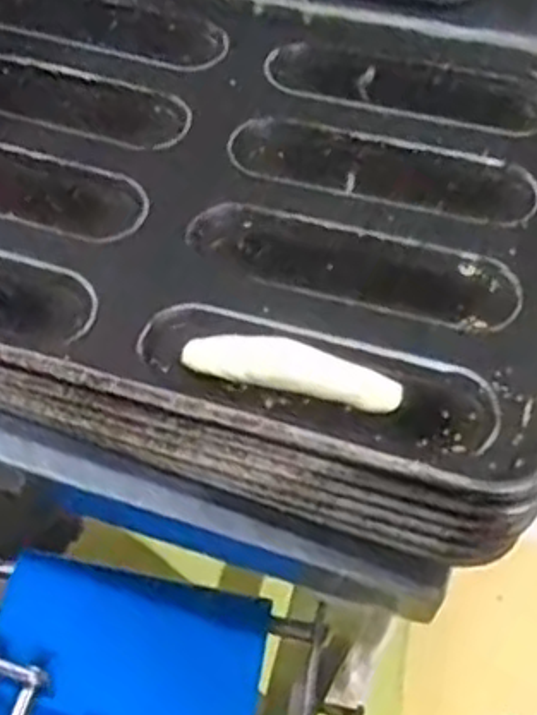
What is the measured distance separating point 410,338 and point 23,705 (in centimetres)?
35.2

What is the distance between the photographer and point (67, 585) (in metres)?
0.751

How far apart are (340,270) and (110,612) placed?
326 millimetres

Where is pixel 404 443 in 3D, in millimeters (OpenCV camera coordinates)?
(76, 48, 550)

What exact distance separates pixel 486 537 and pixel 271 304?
0.187 metres

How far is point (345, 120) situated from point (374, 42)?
0.269 ft

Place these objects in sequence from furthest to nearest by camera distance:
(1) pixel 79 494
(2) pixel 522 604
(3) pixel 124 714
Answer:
(2) pixel 522 604 > (3) pixel 124 714 > (1) pixel 79 494

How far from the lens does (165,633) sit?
729mm

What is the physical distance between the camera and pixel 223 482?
0.585 metres

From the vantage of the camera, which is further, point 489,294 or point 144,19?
point 144,19

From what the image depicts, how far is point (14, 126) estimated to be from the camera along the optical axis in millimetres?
696

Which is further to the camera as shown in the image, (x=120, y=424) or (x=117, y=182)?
(x=117, y=182)

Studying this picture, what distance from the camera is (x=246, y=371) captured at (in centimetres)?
56.7

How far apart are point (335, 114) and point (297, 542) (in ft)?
1.033

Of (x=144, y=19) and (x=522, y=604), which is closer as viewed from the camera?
(x=144, y=19)

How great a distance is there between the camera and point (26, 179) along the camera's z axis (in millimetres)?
666

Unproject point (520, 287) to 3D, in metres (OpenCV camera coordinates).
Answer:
(0.159, -0.045, 0.615)

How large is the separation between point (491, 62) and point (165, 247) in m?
0.300

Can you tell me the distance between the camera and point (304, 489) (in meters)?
0.564

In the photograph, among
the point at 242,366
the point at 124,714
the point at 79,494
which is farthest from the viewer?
the point at 124,714

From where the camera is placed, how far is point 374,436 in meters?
0.553

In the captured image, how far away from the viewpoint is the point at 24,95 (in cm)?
72.4

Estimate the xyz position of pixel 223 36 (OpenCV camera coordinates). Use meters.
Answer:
(-0.036, -0.258, 0.762)
